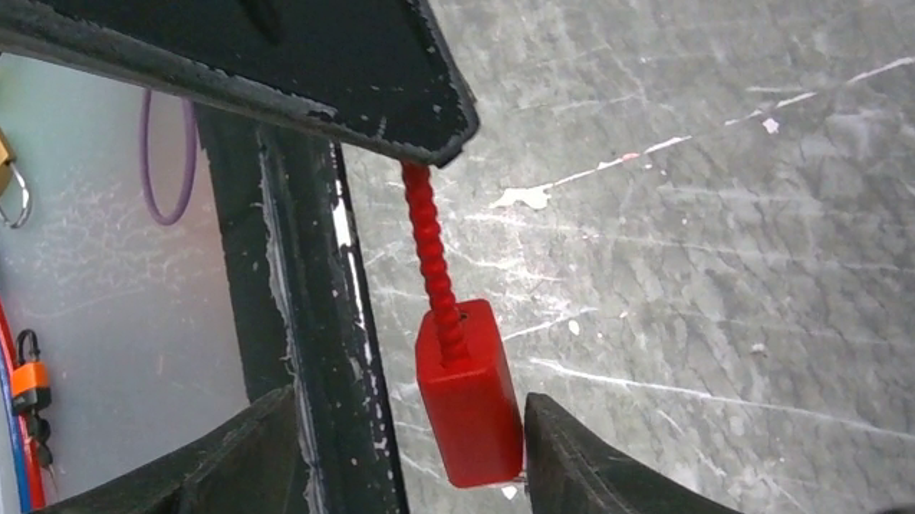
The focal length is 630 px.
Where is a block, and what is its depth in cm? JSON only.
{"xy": [470, 395], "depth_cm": 12.9}
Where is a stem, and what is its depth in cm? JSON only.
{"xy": [430, 251], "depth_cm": 11.7}
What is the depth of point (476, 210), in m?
0.390
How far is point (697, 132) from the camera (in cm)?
32.7
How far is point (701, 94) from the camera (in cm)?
32.6
